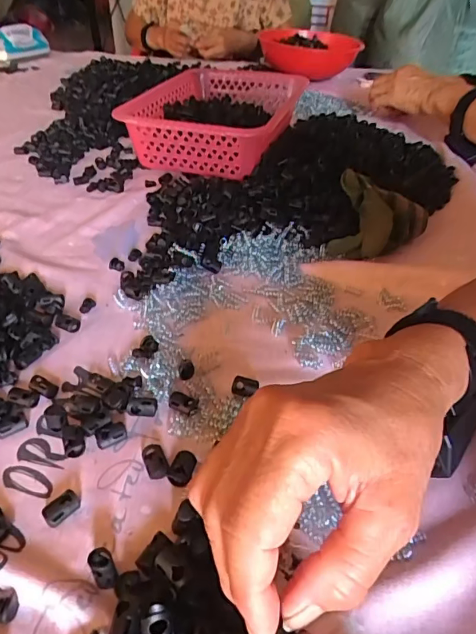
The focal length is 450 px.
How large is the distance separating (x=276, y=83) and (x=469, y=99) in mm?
296

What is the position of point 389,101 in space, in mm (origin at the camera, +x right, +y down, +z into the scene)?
(253, -359, 752)

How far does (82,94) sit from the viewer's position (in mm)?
824

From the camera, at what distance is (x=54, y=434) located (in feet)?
1.00

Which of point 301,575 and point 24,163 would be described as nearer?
point 301,575

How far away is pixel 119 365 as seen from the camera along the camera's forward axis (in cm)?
35.1

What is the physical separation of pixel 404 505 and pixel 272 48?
0.93 metres

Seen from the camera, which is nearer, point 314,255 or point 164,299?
point 164,299

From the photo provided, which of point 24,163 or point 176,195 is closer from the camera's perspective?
point 176,195

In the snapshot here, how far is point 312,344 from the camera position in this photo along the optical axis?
37.5 cm

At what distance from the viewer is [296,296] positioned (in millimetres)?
425

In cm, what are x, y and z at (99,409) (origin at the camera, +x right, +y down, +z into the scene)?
(-9.7, 6.5, 31.5)

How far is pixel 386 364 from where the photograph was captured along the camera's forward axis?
0.735 ft

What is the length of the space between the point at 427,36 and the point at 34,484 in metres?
1.83

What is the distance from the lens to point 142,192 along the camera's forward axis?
1.893 feet

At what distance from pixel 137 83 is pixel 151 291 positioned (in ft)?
1.81

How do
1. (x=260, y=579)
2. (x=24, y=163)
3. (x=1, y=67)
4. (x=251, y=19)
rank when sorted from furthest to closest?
(x=251, y=19) > (x=1, y=67) > (x=24, y=163) > (x=260, y=579)

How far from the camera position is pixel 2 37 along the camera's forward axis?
1046mm

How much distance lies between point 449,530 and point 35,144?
2.271ft

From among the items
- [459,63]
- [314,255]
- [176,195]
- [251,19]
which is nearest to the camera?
[314,255]

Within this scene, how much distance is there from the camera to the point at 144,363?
1.161 feet

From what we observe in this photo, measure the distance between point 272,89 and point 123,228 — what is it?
42.5 cm

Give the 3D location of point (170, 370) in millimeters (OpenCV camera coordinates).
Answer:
(-51, 41, 345)
